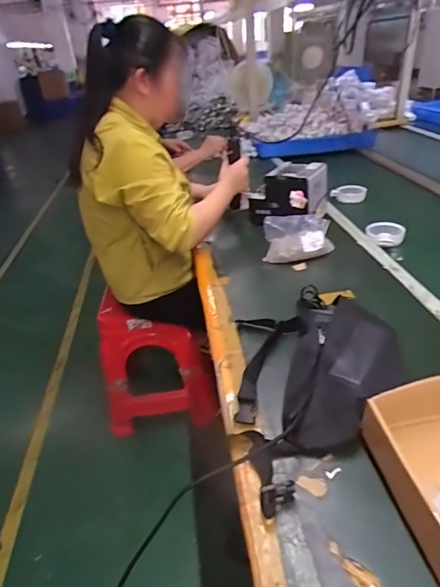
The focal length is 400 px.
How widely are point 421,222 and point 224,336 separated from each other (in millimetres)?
1163

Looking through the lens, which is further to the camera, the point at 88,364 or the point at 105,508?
the point at 88,364

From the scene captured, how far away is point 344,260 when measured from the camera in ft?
3.003

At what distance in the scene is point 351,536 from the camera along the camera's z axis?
0.429 meters

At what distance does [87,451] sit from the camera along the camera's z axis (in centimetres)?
133.4

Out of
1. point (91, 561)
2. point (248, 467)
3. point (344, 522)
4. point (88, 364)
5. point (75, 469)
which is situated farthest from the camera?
point (88, 364)

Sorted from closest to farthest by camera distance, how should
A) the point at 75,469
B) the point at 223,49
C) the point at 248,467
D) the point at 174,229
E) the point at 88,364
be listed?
the point at 248,467 → the point at 174,229 → the point at 75,469 → the point at 88,364 → the point at 223,49

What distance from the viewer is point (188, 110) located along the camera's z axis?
2.529m

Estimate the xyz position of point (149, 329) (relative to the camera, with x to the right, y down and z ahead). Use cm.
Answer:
(-22.2, 11.5, 127.4)

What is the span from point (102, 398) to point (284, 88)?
6.510 ft

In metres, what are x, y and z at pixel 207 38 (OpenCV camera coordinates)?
(-0.078, -1.597, 2.521)

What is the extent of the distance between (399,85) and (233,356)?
1915mm

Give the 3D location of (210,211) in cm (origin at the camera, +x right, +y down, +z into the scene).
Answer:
(-2.4, -20.3, 99.9)

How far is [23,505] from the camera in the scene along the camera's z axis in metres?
1.218

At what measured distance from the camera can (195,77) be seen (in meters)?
2.609

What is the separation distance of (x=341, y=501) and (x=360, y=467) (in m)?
0.051

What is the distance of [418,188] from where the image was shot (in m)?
1.523

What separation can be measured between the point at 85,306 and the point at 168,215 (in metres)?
1.185

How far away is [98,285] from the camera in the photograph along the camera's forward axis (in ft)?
6.689

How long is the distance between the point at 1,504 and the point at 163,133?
2105 mm

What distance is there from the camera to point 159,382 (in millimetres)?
1330

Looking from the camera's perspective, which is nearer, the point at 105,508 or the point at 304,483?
the point at 304,483
